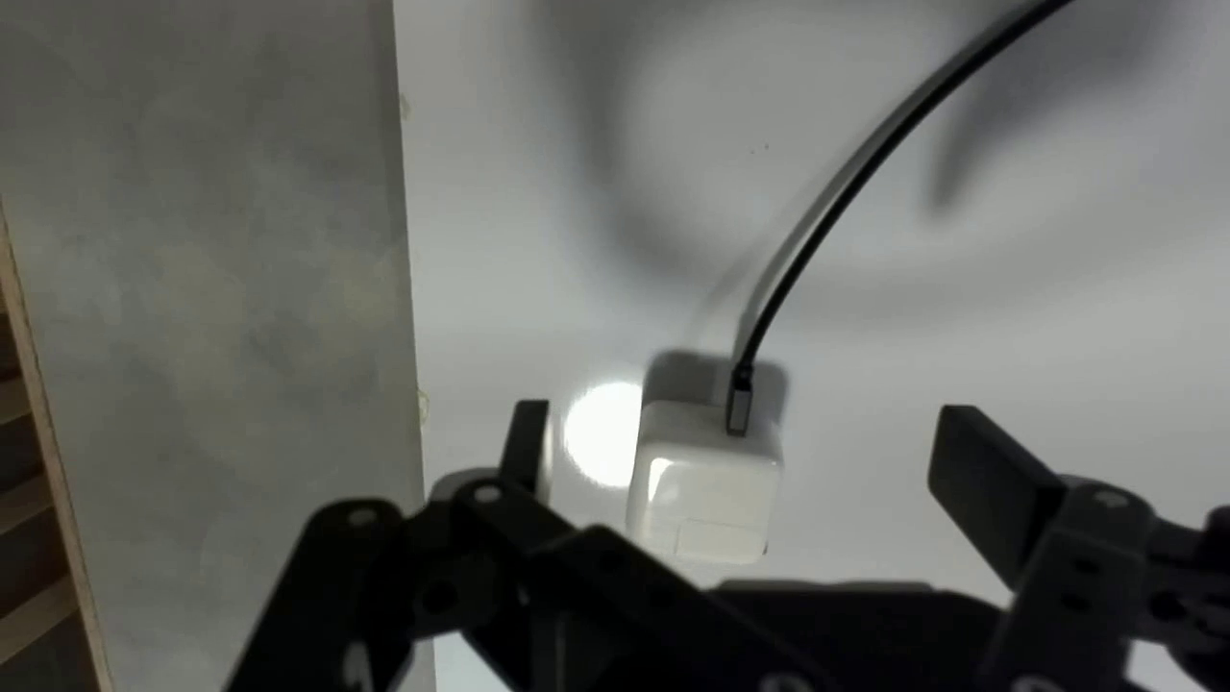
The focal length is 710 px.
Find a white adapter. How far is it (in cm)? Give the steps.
Pixel: (706, 474)
Endpoints: (693, 558), (718, 406)
Apparent span = sqrt((718 - 693)^2 + (558 - 406)^2) = 154 px
Real span ≈ 4.8 cm
Depth = focal length * real span / apparent span = 710 * 4.8 / 154 = 22.1 cm
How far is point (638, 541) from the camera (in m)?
0.222
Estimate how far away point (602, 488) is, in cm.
25.5
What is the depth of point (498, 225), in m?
0.219
